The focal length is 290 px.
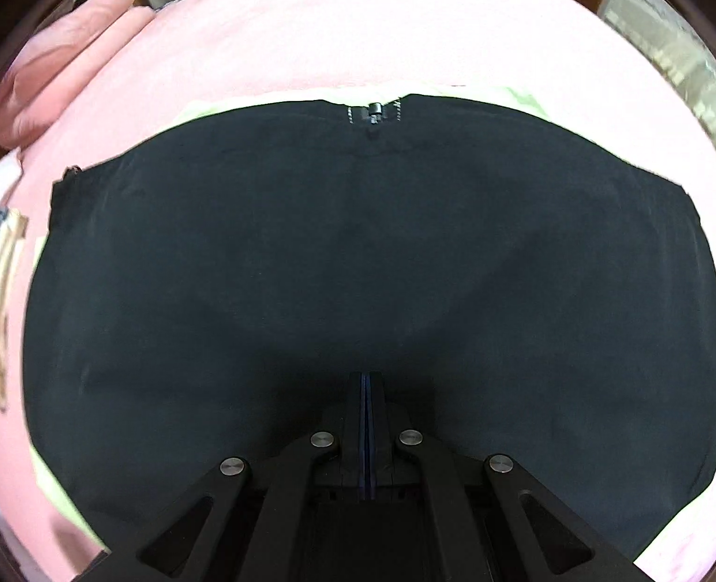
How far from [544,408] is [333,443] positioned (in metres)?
0.101

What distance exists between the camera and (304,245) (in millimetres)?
135

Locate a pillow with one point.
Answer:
[62, 69]

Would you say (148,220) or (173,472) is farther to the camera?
(148,220)

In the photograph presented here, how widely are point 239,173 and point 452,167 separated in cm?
12.0

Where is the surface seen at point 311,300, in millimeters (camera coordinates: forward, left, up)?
(126, 21, -4)

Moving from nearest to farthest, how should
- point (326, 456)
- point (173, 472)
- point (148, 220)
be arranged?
point (326, 456), point (173, 472), point (148, 220)

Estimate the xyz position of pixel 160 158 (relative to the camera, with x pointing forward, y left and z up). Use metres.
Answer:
(0.156, 0.140, 0.097)

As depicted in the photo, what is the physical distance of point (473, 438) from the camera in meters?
0.105

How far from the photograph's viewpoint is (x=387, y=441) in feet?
0.245

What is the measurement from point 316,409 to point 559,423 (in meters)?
0.115

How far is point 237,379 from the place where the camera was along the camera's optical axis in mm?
117

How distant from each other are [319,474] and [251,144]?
173mm

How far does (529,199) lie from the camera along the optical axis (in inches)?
5.24

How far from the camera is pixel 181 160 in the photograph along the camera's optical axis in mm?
155

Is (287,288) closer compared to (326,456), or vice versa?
(326,456)

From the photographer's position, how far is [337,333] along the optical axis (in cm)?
12.1

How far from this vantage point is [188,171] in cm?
15.3
